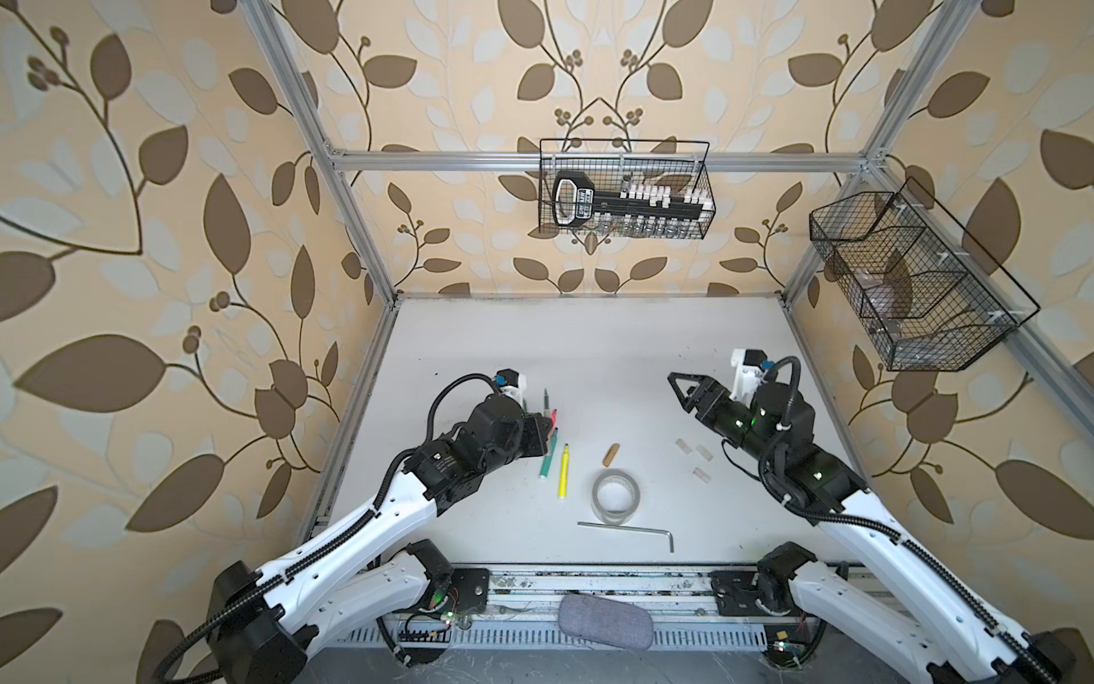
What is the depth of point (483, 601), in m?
0.746
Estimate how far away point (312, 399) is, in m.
0.907
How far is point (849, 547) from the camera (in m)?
0.499
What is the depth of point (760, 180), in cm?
98.1
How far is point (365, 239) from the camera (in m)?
1.096
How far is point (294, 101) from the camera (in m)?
0.825
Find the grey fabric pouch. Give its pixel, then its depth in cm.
(599, 621), 69.4 cm
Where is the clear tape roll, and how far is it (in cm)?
(616, 496), 86.3 cm
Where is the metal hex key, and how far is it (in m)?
(630, 528), 0.823 m
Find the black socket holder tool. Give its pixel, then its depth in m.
(576, 202), 0.853 m
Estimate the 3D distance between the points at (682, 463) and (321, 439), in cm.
81.2
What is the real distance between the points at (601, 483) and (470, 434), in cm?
38.7
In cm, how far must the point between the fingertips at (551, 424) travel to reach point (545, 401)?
4.4
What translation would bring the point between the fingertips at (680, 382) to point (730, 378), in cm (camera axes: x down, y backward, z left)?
-1.5, 8.3, -5.5
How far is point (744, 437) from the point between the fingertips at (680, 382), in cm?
15.8
